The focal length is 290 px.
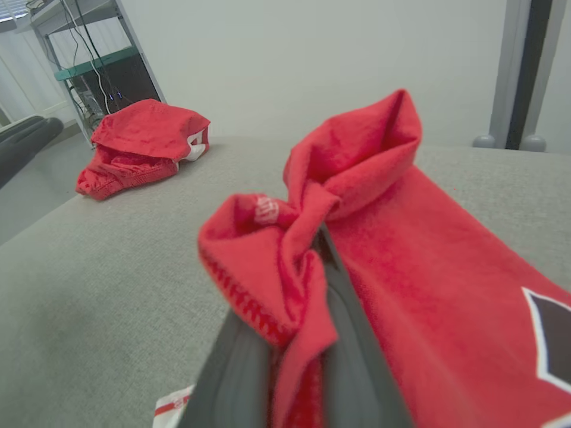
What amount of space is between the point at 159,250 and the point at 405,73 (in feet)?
1.84

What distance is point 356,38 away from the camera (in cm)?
58.1

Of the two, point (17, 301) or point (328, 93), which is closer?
point (17, 301)

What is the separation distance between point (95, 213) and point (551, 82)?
75.1 cm

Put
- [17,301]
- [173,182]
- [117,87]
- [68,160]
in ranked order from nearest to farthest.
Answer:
[17,301], [173,182], [117,87], [68,160]

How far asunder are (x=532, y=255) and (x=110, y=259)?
0.36m

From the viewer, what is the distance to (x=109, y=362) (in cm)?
21.2

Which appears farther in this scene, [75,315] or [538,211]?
[75,315]

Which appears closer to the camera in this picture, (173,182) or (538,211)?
(538,211)

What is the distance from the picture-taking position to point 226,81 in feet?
2.78

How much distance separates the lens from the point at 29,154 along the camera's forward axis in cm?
17.6

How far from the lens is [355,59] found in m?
0.61

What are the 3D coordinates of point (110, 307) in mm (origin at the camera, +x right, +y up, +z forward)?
(-148, -80, 252)

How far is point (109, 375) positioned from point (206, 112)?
2.979 feet

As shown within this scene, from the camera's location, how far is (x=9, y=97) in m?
2.14

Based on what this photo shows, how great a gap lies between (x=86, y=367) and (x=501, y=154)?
42.7 centimetres

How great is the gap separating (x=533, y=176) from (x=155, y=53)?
1059 mm

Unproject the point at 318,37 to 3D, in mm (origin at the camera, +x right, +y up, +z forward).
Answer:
(72, 386, 624)

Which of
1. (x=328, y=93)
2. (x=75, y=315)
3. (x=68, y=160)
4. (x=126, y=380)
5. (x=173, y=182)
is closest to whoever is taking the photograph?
(x=126, y=380)

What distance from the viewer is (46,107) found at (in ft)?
7.49

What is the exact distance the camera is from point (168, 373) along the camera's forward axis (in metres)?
0.19

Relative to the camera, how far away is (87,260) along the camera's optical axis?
0.32m

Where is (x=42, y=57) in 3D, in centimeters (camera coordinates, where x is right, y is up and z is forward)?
(-184.6, 118.7, 220.1)
